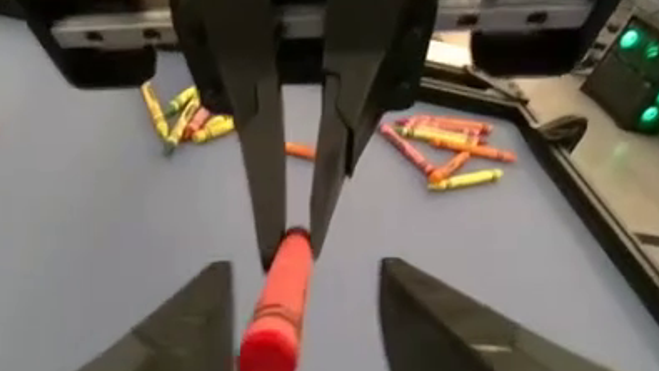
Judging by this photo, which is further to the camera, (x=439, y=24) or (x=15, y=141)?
(x=15, y=141)

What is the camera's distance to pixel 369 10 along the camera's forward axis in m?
0.154

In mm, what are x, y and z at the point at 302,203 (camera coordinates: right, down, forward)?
(-21, 13, 402)

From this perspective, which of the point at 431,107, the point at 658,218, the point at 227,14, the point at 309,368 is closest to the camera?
the point at 227,14

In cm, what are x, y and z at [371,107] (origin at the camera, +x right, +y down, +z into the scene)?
(1.2, -2.4, 17.7)

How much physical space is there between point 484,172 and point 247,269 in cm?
26.6

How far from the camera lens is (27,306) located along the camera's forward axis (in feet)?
0.851

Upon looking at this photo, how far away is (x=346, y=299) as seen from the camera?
0.342 meters

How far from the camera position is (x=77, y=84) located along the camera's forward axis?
0.198m

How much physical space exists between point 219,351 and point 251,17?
0.330ft

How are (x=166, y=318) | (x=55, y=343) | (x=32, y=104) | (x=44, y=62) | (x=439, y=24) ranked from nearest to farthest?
1. (x=166, y=318)
2. (x=439, y=24)
3. (x=55, y=343)
4. (x=32, y=104)
5. (x=44, y=62)

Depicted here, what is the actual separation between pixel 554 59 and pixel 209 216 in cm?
23.0

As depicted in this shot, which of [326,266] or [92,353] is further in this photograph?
[326,266]

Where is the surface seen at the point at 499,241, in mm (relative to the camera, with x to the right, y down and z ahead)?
(131, 44, 448)

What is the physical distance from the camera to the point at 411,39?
0.167 meters

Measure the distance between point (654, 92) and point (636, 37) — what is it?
36.5 cm

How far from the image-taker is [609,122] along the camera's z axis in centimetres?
335.0

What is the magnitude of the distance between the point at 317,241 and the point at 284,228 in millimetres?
10

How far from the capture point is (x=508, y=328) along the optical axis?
0.079m

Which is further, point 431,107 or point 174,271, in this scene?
point 431,107

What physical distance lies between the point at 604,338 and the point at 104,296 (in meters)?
0.331

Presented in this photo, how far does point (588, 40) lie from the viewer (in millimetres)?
189

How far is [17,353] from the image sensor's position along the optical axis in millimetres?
239
